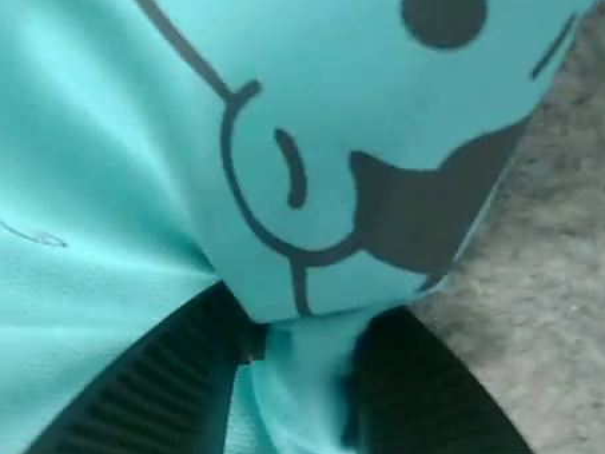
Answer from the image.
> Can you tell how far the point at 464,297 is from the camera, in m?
approximately 0.115 m
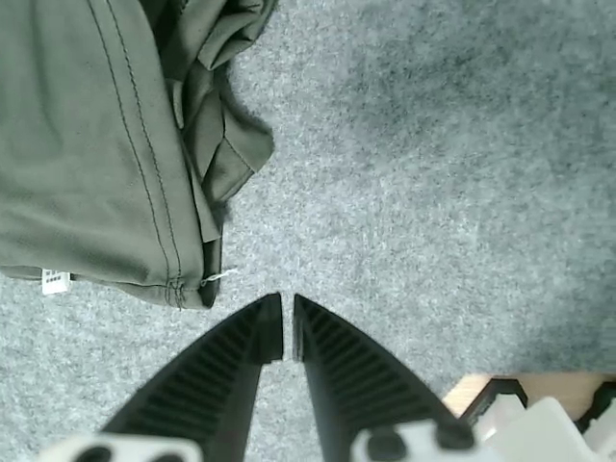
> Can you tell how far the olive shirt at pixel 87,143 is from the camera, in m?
approximately 0.166 m
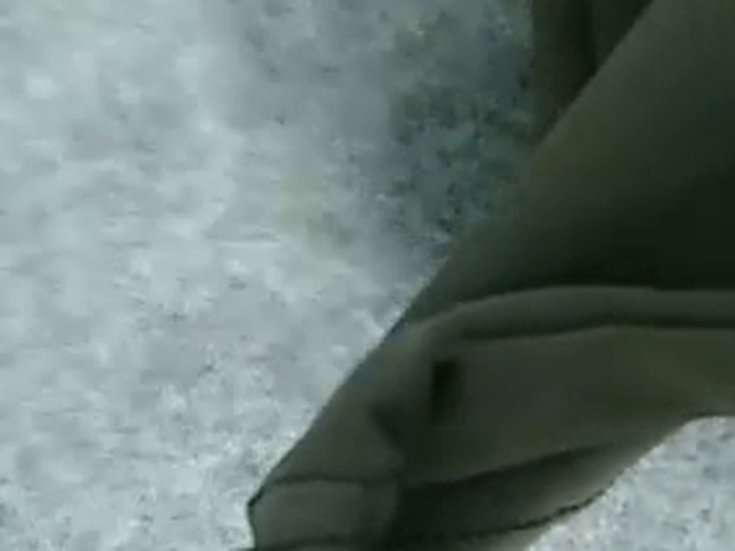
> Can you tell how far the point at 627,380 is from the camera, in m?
approximately 0.152 m
